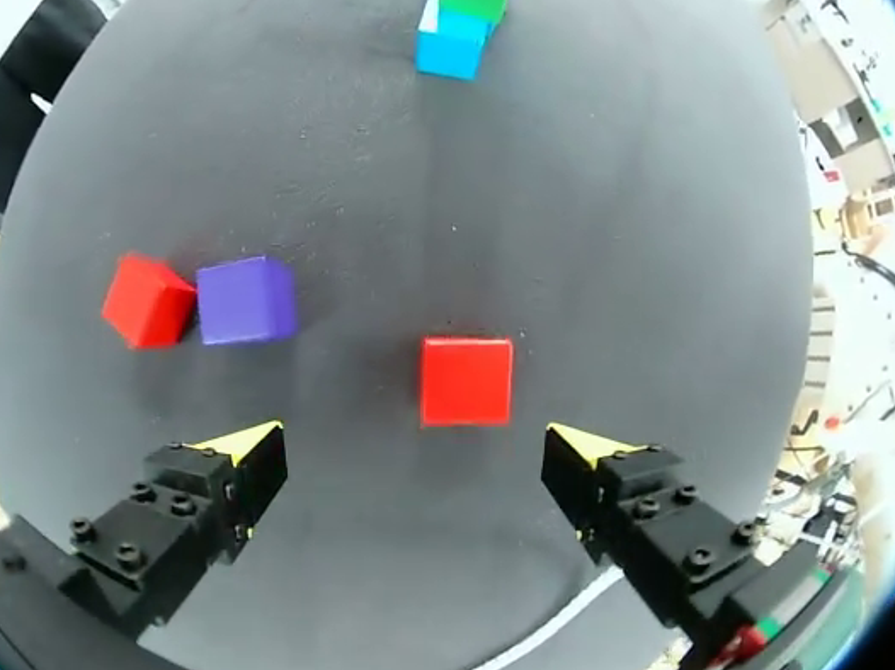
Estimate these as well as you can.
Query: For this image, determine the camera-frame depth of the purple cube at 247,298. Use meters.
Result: approximately 0.118 m
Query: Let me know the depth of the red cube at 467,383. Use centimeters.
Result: approximately 11.8 cm
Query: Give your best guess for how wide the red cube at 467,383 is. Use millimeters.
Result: approximately 32 mm
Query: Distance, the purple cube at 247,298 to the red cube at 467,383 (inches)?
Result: approximately 3.2 in
